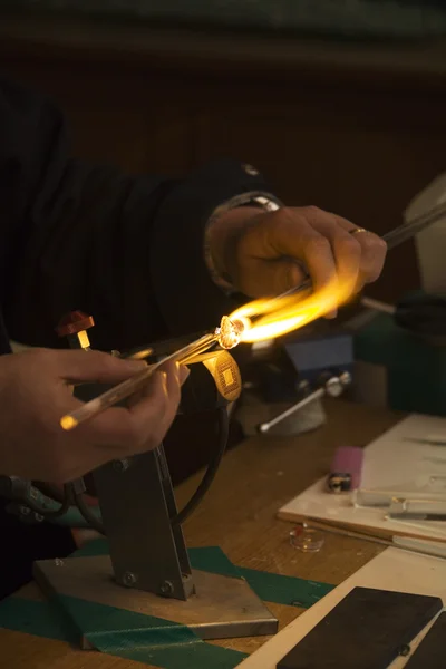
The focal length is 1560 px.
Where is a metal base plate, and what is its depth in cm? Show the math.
Location: (195, 613)
Edge pixels: (35, 575), (275, 620)
Apparent size = √((275 − 35)² + (620 − 575)²) = 244 px
True size ≈ 21.0 cm
Distance from the camera = focal length × true size ÷ apparent size = 1560 × 21.0 ÷ 244 = 134.3 cm
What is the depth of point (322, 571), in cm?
139.3
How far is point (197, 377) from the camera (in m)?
1.290
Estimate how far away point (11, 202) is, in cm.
178.9
